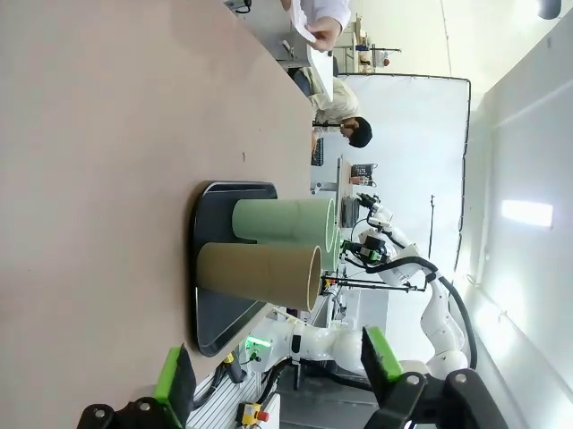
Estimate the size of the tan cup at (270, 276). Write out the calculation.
Actual span ≈ 16.6 cm
Endpoints: (197, 272), (319, 279)
Span in pixels = √((319 − 197)² + (279 − 272)²) = 122 px
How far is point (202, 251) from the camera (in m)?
0.427
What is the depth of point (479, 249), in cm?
378.4
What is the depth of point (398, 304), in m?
3.426
